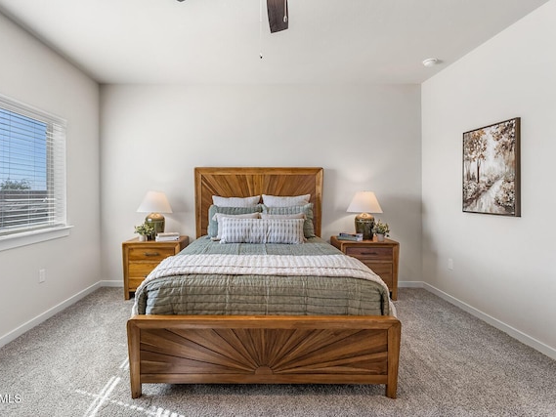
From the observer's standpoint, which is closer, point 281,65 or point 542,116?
point 542,116

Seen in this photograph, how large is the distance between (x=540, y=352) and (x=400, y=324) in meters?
1.51

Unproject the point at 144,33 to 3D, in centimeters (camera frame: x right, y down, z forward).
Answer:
(-118, -154, 261)

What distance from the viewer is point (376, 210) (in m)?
3.59

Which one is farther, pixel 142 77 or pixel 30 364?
pixel 142 77

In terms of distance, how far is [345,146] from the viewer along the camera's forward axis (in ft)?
13.0

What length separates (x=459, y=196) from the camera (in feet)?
11.0

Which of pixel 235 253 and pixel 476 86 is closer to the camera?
pixel 235 253

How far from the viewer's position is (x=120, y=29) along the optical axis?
2539mm

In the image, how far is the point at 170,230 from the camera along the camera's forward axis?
389 centimetres

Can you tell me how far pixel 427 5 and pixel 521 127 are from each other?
1261 mm

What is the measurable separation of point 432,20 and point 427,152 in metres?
1.73

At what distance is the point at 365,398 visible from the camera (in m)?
1.79

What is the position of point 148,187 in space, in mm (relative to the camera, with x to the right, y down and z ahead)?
(-1687, -277, 3853)

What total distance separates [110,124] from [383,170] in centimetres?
357

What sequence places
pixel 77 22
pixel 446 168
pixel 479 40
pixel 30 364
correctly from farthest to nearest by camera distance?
pixel 446 168 > pixel 479 40 > pixel 77 22 > pixel 30 364

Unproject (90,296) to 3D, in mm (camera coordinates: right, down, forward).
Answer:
(-2208, 1035, 3469)

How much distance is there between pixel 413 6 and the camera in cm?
231

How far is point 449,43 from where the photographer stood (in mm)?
2916

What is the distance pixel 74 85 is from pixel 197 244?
7.49 feet

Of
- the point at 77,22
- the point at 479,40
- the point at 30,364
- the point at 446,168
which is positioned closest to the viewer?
the point at 30,364

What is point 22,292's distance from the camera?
8.22 ft

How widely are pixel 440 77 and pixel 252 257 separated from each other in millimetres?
3161
